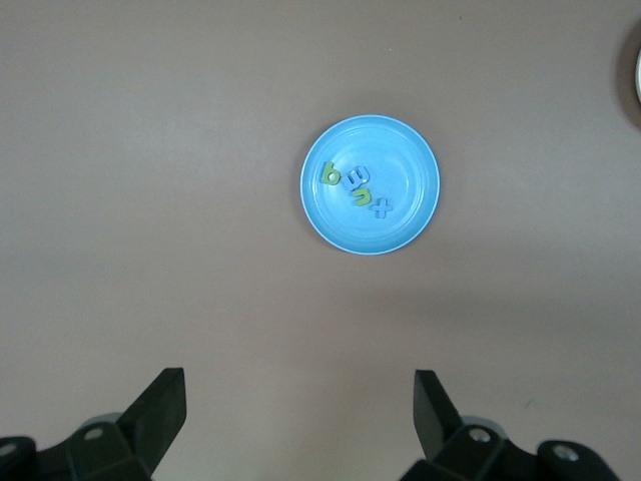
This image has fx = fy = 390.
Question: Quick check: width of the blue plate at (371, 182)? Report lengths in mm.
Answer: 199

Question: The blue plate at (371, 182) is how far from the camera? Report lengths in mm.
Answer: 575

